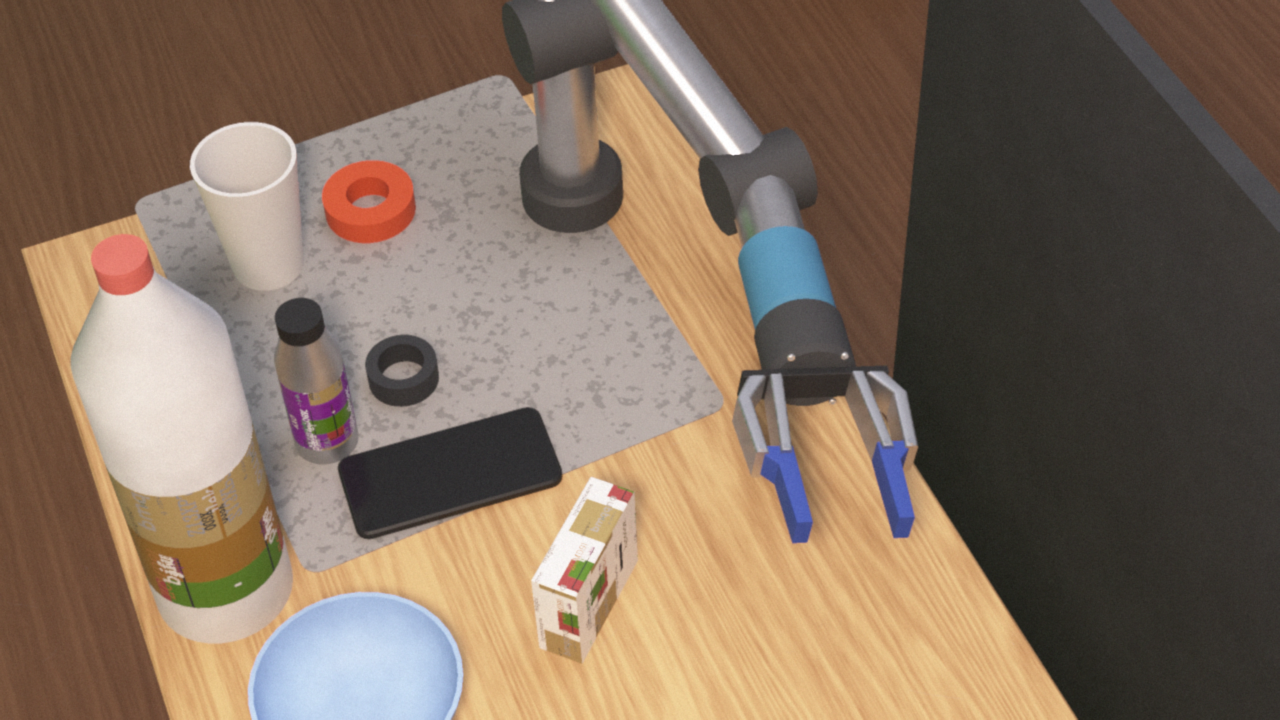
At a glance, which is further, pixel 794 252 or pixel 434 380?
pixel 434 380

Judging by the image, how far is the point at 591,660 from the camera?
1316mm

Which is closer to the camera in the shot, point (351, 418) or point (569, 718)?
point (569, 718)

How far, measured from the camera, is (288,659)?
1295 millimetres

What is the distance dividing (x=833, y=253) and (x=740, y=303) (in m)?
1.11

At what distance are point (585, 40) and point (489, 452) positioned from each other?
0.28 metres

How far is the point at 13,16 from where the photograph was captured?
2.93 meters

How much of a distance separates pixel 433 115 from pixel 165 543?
0.50 metres

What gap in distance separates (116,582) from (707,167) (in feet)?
3.75

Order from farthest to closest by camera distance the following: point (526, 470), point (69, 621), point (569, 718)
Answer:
point (69, 621)
point (526, 470)
point (569, 718)

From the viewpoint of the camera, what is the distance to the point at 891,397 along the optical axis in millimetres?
1308

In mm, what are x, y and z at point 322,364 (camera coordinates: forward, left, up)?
(1351, 202, -3)

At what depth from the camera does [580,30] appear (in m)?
1.42

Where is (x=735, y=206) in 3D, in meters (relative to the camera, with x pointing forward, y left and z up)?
(1.410, -0.064, 0.102)

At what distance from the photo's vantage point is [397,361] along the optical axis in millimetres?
1475

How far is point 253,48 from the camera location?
9.436ft

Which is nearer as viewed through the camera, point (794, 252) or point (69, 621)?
point (794, 252)

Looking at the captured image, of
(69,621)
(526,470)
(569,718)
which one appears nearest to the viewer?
(569,718)

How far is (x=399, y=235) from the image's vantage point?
1555 millimetres

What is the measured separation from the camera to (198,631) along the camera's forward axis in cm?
132.3

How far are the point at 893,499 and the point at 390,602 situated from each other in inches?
12.37

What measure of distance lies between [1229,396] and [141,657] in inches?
48.89

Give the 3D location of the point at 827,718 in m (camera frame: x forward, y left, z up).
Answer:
(1.285, -0.114, -0.217)
